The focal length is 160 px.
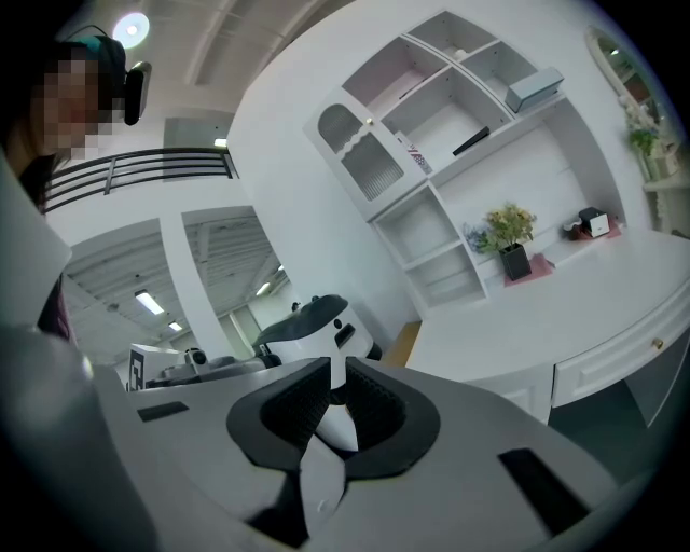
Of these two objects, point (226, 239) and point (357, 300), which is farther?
point (226, 239)

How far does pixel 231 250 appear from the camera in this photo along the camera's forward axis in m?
2.686

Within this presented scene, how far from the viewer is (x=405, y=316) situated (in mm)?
1008

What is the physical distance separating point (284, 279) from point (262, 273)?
2.277ft

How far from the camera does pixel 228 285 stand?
13.296 feet

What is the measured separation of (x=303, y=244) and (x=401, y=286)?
872 mm

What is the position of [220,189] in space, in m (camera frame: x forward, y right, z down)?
(1.487, -1.433, -1.019)

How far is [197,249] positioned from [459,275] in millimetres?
3029

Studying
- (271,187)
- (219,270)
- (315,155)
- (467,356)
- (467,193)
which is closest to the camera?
(467,356)

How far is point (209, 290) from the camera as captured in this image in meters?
3.561

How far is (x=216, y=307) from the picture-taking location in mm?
4860

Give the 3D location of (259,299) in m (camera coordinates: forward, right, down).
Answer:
(6.169, -3.454, 0.898)

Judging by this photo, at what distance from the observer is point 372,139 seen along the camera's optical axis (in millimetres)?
552

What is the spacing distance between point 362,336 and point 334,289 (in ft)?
1.617

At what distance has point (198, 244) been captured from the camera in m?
1.819

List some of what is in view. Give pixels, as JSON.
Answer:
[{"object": "potted plant", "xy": [511, 243]}]

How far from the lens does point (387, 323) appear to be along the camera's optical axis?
1102 millimetres

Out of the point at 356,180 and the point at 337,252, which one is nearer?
the point at 356,180
